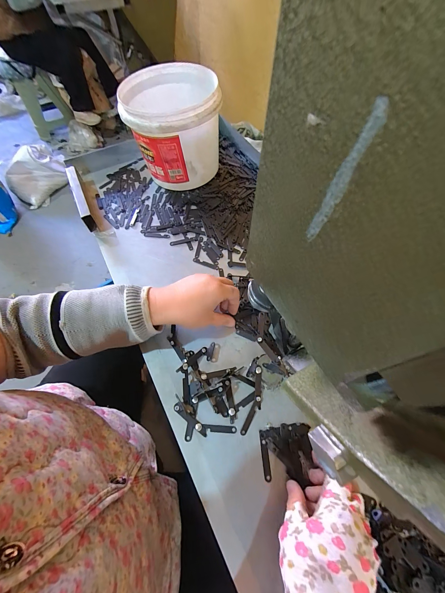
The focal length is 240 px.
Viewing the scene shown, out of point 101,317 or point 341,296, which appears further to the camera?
point 101,317

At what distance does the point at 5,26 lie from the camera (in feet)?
4.386

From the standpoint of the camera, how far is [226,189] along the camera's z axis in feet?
1.702

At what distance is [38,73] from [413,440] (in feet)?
8.915

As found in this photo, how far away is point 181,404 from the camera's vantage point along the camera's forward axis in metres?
0.321

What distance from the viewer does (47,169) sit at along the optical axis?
1617mm

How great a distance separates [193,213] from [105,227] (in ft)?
0.595

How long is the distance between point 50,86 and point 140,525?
2.655m

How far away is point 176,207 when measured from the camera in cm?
50.7

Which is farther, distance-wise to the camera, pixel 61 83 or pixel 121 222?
pixel 61 83

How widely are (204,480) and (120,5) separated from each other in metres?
2.206

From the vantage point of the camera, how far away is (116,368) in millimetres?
596

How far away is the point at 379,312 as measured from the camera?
0.225 ft

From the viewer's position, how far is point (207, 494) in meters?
0.281

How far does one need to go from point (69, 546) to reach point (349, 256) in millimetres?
281

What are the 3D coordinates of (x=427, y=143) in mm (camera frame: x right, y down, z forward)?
(36, -27, 42)

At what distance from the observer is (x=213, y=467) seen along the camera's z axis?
0.293m

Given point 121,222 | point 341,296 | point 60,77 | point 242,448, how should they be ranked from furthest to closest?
point 60,77
point 121,222
point 242,448
point 341,296

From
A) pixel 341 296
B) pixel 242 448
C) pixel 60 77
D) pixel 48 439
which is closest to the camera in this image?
pixel 341 296

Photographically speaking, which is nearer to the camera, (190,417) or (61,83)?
(190,417)

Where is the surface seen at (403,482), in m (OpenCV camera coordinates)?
(0.070, 0.072, 0.092)

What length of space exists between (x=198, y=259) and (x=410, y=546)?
0.456 metres

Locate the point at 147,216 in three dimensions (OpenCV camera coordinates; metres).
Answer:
(-0.156, -0.166, 0.494)
